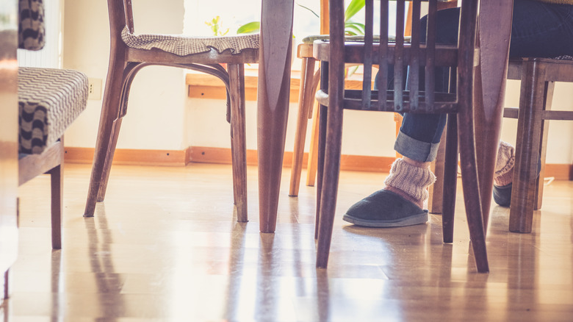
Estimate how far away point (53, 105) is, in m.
2.762
